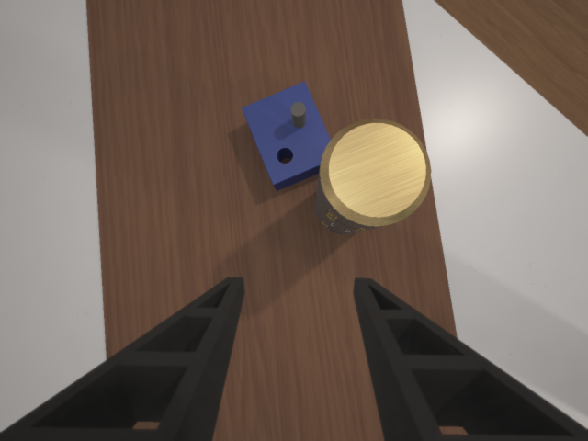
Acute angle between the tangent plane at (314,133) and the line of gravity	90°
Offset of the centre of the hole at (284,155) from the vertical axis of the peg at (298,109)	0.03 m
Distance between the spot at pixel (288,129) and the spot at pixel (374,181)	0.14 m
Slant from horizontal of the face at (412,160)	0°
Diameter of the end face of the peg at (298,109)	0.01 m
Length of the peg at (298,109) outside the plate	0.02 m
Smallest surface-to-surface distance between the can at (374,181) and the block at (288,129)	0.01 m
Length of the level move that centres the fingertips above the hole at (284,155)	0.09 m
